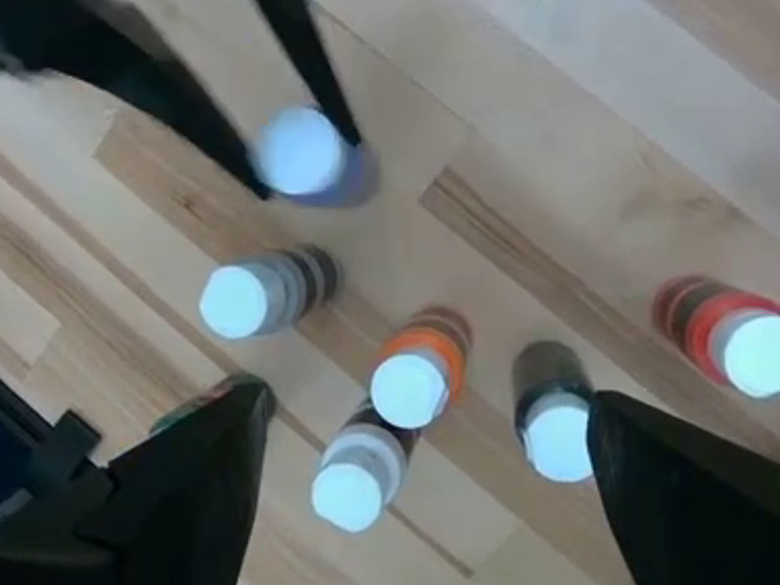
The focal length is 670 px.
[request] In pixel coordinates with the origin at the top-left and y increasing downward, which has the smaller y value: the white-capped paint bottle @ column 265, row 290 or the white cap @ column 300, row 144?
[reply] The white cap
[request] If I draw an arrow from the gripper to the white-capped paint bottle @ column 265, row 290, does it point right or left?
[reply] Left
